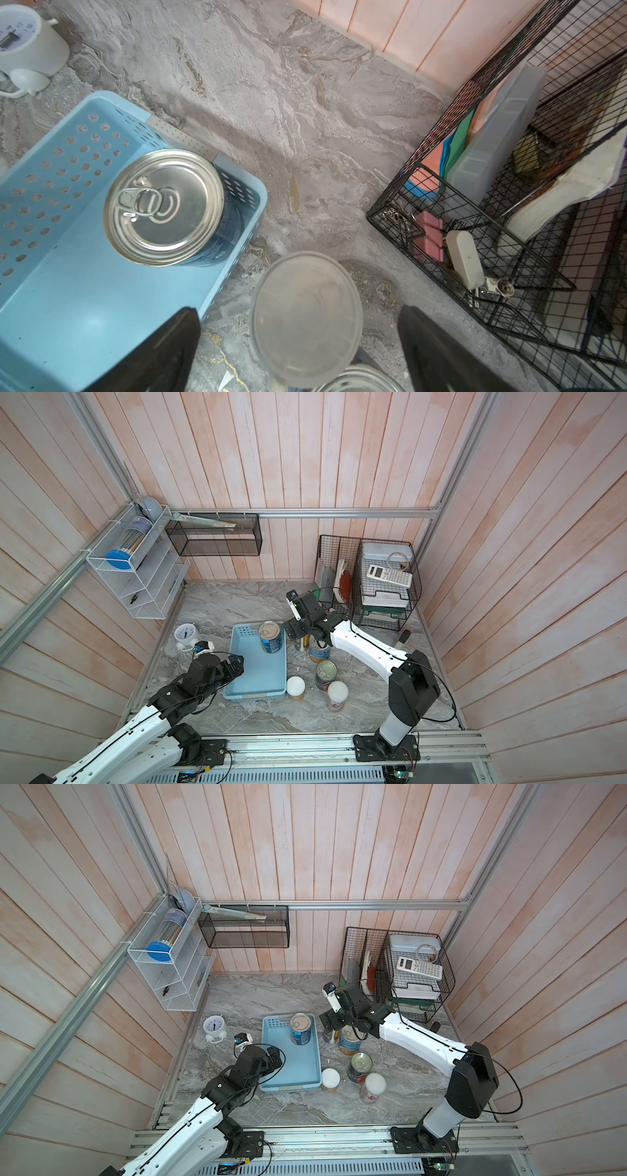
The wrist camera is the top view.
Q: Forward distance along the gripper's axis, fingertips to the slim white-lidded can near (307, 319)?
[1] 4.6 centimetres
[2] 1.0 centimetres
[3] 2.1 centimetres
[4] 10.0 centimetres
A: 3
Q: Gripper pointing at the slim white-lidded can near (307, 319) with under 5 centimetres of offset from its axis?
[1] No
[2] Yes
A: 2
